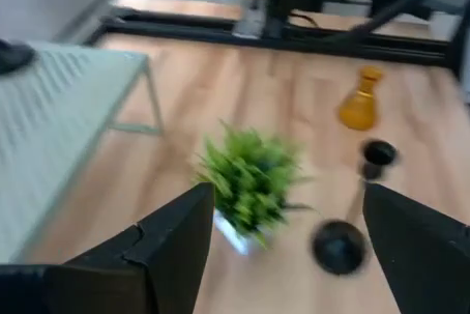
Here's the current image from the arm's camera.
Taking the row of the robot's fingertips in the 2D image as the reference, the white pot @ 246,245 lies below it.
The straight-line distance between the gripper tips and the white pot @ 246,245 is 10.6 inches.
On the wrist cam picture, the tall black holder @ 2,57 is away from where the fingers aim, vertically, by 0.5 inches up.
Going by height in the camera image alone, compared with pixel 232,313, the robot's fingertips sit higher.
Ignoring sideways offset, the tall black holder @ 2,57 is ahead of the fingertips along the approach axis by 11.7 inches.
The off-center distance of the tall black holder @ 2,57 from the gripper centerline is 12.2 inches to the left.
